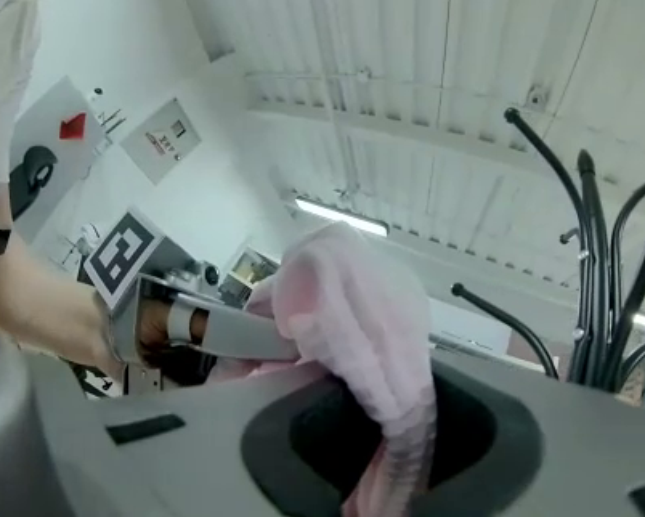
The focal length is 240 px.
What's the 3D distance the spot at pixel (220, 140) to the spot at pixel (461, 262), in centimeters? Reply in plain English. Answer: The segment joining the spot at pixel (220, 140) and the spot at pixel (461, 262) has a length of 285 cm.
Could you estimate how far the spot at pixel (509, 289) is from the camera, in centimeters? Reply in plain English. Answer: The range from the camera to the spot at pixel (509, 289) is 244 cm.
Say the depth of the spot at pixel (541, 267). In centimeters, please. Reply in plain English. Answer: The range from the camera to the spot at pixel (541, 267) is 187 cm.
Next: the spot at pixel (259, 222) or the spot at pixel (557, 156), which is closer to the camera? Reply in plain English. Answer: Out of the spot at pixel (259, 222) and the spot at pixel (557, 156), closest to the camera is the spot at pixel (557, 156).
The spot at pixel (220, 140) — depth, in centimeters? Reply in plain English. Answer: Seen from the camera, the spot at pixel (220, 140) lies at a depth of 220 cm.
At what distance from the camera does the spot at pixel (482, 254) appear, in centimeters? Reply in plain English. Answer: Relative to the camera, the spot at pixel (482, 254) sits at a depth of 230 cm.
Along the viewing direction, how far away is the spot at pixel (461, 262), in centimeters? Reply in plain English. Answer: From the look of it, the spot at pixel (461, 262) is 244 cm from the camera.
